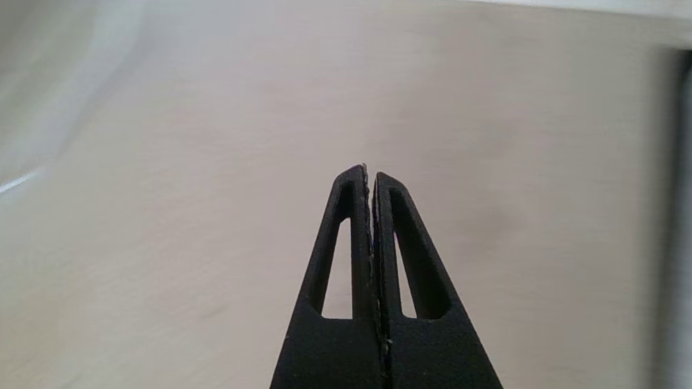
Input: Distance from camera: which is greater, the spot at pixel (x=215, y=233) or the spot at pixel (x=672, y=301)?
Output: The spot at pixel (x=215, y=233).
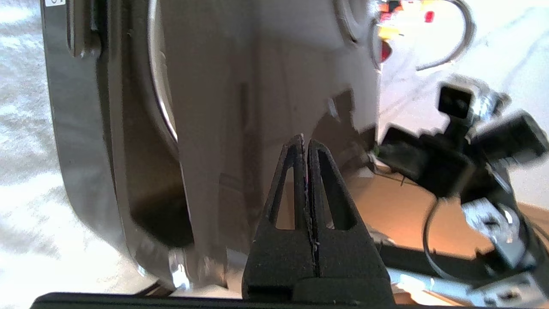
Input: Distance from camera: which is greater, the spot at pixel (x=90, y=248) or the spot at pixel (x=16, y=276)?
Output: The spot at pixel (x=90, y=248).
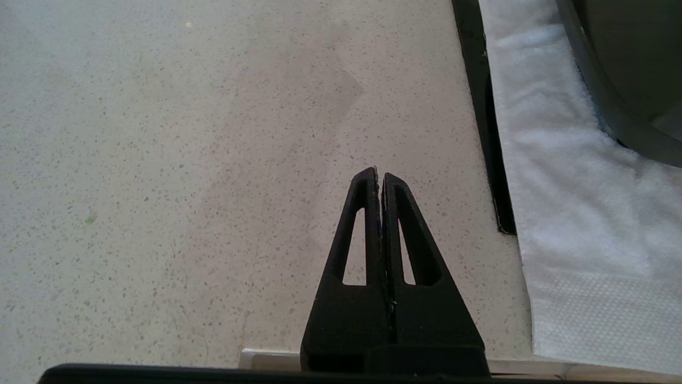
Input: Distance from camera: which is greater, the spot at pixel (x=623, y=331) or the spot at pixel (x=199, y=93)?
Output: The spot at pixel (x=199, y=93).
